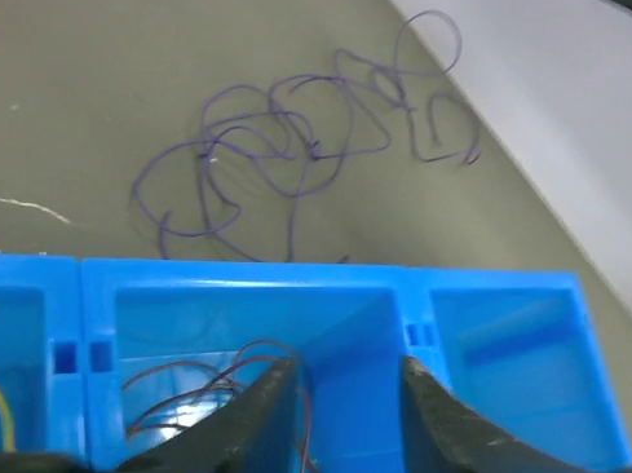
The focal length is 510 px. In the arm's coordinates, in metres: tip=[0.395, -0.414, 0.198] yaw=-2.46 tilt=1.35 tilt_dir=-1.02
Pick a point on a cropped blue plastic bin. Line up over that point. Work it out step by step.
Cropped blue plastic bin: pixel (1, 315)
Where the gripper would land: (194, 451)
Error right in the image ≈ -0.098 m
Error up in the image ≈ 0.027 m
Image right, in the arm's axes = (cos(yaw), sin(yaw)) = (cos(-2.46), sin(-2.46)) = (-0.777, -0.630)
Image up, in the arm's axes = (-sin(yaw), cos(yaw)) = (0.630, -0.777)
Move = error right × image right + error up × image up = -0.098 × (-0.777, -0.630) + 0.027 × (0.630, -0.777) = (0.093, 0.041) m
Goal = tip + move = (0.395, -0.414) + (0.093, 0.041) = (0.488, -0.373) m
Distance to move = √(0.093² + 0.041²) = 0.102 m
Lined up to begin with (within 0.02 m)? 0.102 ≥ 0.02, so no
